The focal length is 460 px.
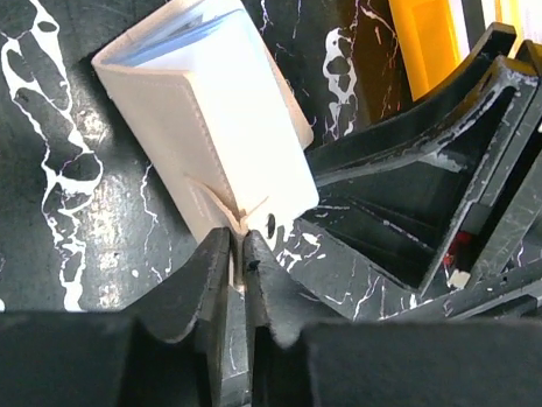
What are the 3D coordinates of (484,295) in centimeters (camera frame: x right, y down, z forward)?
(18.7, 8.1, 41.6)

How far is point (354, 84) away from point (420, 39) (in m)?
0.046

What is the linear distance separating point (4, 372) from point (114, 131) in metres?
0.187

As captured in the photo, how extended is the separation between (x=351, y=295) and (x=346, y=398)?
0.288 meters

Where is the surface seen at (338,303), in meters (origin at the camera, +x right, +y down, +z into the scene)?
(0.012, 0.018, 0.086)

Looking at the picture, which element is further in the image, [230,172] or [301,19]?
[301,19]

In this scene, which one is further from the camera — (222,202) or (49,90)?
(49,90)

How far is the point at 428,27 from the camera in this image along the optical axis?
0.240 metres

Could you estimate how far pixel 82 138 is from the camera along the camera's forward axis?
197 mm

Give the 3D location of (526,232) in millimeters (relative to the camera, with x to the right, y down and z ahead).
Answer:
(97, 11, 179)

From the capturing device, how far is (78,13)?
18.3 centimetres

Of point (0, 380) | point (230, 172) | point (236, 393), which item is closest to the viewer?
point (0, 380)

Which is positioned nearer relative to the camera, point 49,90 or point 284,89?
point 49,90

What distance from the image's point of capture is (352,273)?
315mm

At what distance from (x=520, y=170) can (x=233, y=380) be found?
19.9cm

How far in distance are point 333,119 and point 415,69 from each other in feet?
0.173

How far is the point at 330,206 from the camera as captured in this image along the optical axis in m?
0.214

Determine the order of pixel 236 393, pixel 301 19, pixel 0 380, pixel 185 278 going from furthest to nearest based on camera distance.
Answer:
pixel 236 393 → pixel 301 19 → pixel 185 278 → pixel 0 380

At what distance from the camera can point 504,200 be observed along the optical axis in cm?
17.7

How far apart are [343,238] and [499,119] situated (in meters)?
0.087

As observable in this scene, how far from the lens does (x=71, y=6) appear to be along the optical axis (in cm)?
18.1

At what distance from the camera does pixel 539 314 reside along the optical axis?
45.9cm

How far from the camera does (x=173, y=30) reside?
7.72 inches
